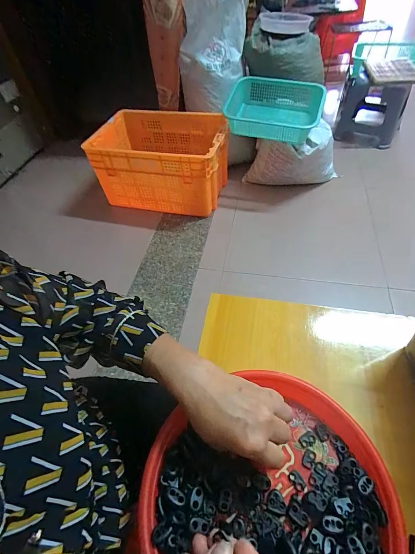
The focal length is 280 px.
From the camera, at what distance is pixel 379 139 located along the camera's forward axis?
5.439ft

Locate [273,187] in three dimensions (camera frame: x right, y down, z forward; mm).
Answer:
(348, -469, 1493)

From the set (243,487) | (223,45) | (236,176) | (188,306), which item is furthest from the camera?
(236,176)

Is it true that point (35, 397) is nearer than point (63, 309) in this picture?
Yes

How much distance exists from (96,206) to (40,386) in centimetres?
167.6

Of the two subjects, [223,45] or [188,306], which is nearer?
[188,306]

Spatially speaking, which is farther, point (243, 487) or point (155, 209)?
point (155, 209)

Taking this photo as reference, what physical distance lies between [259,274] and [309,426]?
826 mm

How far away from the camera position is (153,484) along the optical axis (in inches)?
11.60

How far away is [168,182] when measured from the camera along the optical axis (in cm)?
122.6

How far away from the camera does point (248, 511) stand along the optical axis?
281 millimetres

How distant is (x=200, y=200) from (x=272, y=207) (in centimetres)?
35.3

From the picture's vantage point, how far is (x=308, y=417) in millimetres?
332

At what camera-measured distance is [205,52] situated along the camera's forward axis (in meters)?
1.228

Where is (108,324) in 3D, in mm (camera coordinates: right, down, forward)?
(-116, 56, 331)

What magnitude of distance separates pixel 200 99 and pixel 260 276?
2.991ft

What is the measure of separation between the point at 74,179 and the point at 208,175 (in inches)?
38.98

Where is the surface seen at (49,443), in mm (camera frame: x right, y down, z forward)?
(-123, 129, 220)

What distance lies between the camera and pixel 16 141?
5.473 feet

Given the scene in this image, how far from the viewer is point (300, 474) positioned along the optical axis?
0.981ft

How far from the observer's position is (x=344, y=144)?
1.758m

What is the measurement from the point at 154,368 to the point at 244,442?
114mm

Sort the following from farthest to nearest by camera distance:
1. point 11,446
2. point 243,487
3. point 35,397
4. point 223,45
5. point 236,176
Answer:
point 236,176, point 223,45, point 243,487, point 35,397, point 11,446
